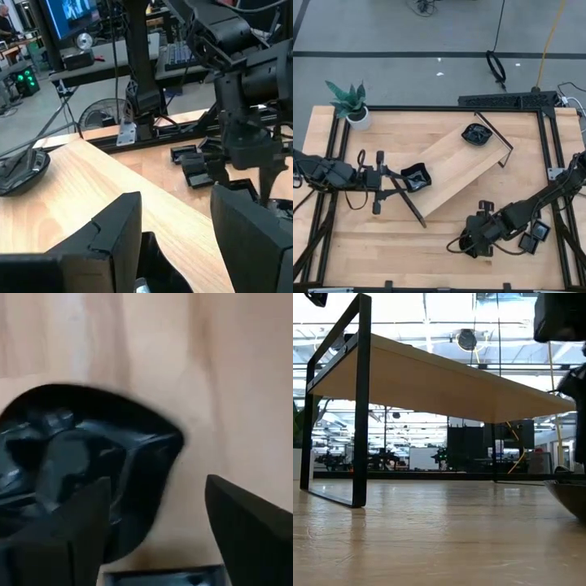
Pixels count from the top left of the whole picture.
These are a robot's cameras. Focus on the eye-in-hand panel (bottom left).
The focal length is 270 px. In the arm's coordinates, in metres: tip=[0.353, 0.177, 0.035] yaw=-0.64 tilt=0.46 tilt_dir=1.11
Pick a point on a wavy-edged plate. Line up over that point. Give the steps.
Wavy-edged plate: at (72, 472)
Spot straight below the gripper: (156, 482)
Gap right in the picture ≈ -0.040 m
Gap up in the picture ≈ 0.005 m
Picture right, in the arm's axes = (cos(yaw), sin(yaw)) = (cos(-0.64), sin(-0.64)) = (0.802, -0.597)
Picture up, in the arm's axes = (-sin(yaw), cos(yaw)) = (0.597, 0.802)
Move = gap right · picture right + gap up · picture up = -0.040 · (0.802, -0.597) + 0.005 · (0.597, 0.802) = (-0.029, 0.028) m
Goal = tip + move = (0.353, 0.177) + (-0.029, 0.028) = (0.324, 0.205) m
Distance to move = √((-0.029)² + 0.028²) = 0.040 m
Lined up before moving (within 0.02 m)? 0.040 ≥ 0.02, so no
